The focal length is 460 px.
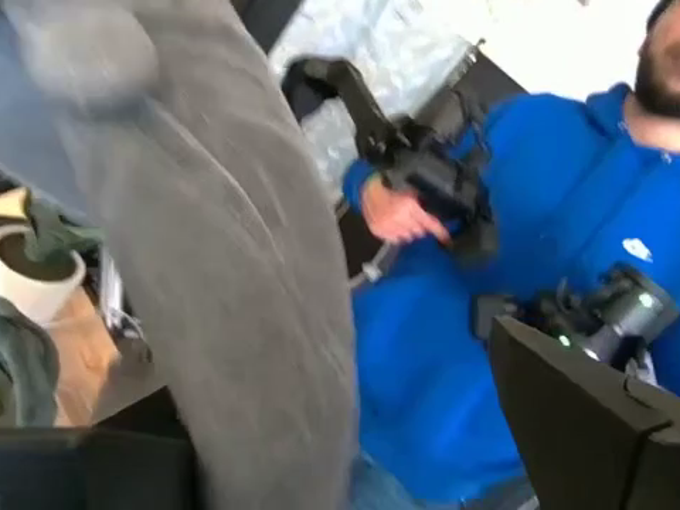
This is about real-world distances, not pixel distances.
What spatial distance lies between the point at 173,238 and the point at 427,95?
241.0 cm

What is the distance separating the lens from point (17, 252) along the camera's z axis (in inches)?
19.47

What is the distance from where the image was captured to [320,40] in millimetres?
2383

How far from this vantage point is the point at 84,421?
1.592ft

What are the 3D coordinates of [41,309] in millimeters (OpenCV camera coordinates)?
(-322, 59, 508)

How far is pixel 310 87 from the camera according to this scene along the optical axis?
2.498 feet

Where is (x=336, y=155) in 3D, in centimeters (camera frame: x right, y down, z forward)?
(-1.5, -54.2, 250.4)

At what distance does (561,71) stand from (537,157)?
1697 millimetres

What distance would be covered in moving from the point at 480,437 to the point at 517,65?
6.604 ft

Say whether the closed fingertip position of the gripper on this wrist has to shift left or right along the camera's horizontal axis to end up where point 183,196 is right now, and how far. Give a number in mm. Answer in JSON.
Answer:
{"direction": "left", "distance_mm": 43}

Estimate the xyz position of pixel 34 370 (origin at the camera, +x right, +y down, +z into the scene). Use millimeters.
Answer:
(-182, 69, 280)

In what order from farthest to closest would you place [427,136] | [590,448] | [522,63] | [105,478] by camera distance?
[522,63] → [427,136] → [590,448] → [105,478]

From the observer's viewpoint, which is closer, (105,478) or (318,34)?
(105,478)

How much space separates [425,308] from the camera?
0.760 m

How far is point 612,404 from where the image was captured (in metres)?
0.064

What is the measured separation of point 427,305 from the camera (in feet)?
2.493

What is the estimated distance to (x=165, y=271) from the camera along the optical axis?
0.267 feet

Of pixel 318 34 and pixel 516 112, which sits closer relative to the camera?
pixel 516 112

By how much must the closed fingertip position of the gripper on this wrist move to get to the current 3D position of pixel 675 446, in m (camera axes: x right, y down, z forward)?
(0.025, 0.003, -0.056)

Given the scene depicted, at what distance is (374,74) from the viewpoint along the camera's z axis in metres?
2.344

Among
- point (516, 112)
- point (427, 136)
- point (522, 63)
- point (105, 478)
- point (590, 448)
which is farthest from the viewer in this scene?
point (522, 63)

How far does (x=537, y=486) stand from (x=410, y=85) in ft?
7.961

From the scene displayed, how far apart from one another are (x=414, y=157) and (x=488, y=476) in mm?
518

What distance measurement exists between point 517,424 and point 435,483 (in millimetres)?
732

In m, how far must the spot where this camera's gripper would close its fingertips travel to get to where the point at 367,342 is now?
0.694

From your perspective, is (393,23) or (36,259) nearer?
(36,259)

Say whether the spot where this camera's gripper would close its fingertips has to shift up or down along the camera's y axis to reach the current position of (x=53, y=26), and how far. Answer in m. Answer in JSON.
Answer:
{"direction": "up", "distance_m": 0.060}
